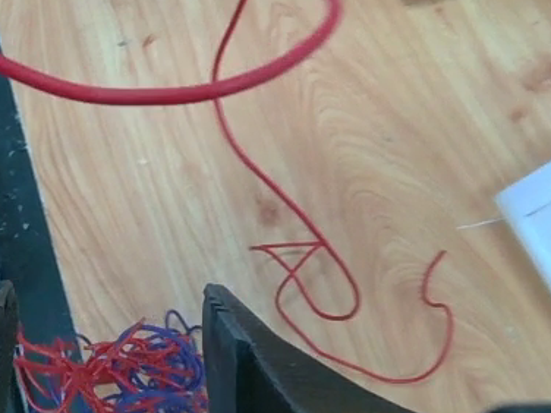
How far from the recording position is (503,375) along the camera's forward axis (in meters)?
0.32

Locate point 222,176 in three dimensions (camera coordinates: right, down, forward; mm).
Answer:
(-30, -16, 347)

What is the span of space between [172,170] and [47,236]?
0.265 feet

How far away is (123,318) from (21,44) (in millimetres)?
188

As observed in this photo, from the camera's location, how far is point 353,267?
0.33 metres

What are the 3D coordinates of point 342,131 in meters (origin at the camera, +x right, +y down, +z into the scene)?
(0.034, -0.041, 0.360)

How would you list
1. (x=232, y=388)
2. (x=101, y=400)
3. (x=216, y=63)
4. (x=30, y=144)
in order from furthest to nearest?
(x=216, y=63) > (x=30, y=144) > (x=101, y=400) > (x=232, y=388)

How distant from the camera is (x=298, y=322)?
0.32 metres

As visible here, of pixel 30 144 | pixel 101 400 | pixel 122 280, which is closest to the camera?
pixel 101 400

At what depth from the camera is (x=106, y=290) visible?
1.048 feet

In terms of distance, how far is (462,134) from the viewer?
14.30 inches

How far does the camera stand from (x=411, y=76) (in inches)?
14.75

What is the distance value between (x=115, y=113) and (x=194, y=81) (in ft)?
0.16

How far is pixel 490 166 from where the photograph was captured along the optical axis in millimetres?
357

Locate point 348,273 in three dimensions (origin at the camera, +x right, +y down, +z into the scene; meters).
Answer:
(0.034, 0.034, 0.331)

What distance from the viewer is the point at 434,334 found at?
32.2cm

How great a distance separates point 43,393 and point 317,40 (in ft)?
0.81

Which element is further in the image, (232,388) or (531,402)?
(531,402)

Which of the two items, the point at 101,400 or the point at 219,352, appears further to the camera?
the point at 101,400

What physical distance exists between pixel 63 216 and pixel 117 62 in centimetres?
10.2

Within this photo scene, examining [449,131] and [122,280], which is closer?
[122,280]

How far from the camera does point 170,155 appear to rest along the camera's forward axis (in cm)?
35.0

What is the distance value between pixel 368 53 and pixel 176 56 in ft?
0.36
